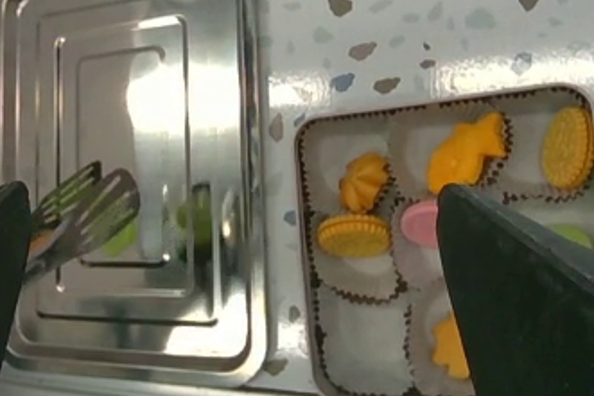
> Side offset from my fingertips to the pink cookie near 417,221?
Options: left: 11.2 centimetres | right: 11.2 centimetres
right: 11.2 centimetres
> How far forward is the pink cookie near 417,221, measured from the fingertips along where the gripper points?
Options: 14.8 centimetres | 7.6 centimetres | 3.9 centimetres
14.8 centimetres
